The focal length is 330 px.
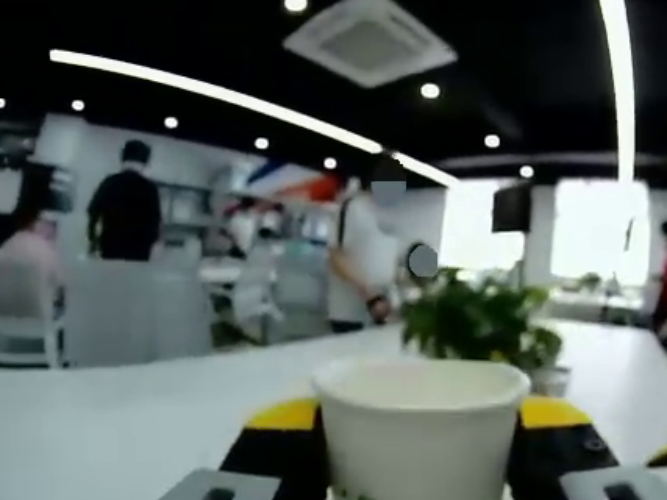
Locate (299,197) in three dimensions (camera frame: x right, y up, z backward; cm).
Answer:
(-62.4, 91.6, -585.4)

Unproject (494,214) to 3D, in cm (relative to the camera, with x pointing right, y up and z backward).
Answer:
(113.4, 25.8, -216.3)

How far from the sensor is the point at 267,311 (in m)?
2.459

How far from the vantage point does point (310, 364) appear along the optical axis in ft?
2.942

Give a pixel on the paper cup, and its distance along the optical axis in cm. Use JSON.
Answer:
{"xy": [420, 475], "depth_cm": 7.0}

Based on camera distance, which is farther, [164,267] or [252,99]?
[252,99]

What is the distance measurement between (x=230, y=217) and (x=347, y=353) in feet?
14.654

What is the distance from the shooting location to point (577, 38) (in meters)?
1.623

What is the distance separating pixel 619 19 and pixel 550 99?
5.952 feet

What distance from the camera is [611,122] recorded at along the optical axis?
2578mm

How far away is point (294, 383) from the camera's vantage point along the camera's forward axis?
766mm

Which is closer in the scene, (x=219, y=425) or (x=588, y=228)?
(x=219, y=425)

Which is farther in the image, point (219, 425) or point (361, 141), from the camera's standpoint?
point (361, 141)

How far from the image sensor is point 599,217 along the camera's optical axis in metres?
3.866

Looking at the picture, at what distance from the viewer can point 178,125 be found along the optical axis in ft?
14.610

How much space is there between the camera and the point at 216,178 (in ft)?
16.233

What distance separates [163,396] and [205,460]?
0.246 m

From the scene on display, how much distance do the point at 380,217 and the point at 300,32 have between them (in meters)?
1.506
